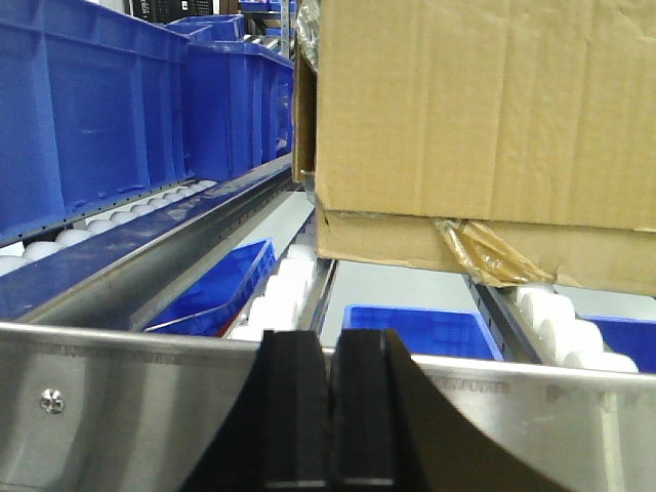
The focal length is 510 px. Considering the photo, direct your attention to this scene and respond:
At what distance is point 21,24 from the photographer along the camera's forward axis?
0.322 metres

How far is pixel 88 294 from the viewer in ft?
0.723

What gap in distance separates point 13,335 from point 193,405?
0.064 m

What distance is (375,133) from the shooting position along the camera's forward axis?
0.308 metres

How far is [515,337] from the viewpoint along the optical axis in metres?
0.278

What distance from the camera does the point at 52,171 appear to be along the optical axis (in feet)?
1.186

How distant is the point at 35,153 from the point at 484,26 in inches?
11.84

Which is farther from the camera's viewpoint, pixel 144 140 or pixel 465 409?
pixel 144 140

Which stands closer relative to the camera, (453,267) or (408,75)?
(408,75)

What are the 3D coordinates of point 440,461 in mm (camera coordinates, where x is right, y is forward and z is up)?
(14, 67, -31)

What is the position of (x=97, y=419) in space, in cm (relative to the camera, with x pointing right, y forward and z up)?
(-7.6, 16.6, -6.2)

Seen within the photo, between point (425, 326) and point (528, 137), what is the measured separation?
0.878 m

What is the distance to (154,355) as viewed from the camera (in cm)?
16.3

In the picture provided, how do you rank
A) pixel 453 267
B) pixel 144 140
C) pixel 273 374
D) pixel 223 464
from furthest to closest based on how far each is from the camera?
pixel 144 140, pixel 453 267, pixel 273 374, pixel 223 464

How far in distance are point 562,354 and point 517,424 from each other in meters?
0.091

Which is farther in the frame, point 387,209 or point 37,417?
point 387,209

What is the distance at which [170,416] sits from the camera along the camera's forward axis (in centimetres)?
16.3

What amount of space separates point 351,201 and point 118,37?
0.274 m

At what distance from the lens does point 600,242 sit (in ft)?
0.988

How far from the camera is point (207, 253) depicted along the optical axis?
371 millimetres

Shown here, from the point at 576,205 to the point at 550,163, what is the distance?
0.095 feet

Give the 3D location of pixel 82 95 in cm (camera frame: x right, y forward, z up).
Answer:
(-19.4, 39.7, 10.4)

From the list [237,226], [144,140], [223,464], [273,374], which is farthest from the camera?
[144,140]
